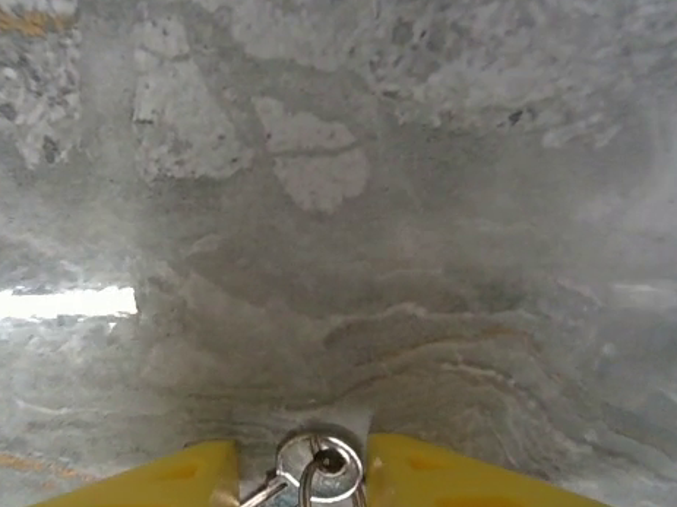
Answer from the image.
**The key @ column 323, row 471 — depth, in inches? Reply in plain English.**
The z-distance from the camera to the key @ column 323, row 471 is 3.7 inches.

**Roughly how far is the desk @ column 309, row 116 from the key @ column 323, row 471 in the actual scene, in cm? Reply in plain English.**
The distance of the desk @ column 309, row 116 from the key @ column 323, row 471 is about 5.8 centimetres.

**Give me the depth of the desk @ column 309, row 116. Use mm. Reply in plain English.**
Relative to the camera, the desk @ column 309, row 116 sits at a depth of 70 millimetres.

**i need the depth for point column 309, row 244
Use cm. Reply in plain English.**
Measured from the camera, point column 309, row 244 is 7.8 centimetres away.

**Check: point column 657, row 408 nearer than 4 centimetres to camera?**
No

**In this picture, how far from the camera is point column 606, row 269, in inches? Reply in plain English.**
Point column 606, row 269 sits 3.1 inches from the camera.

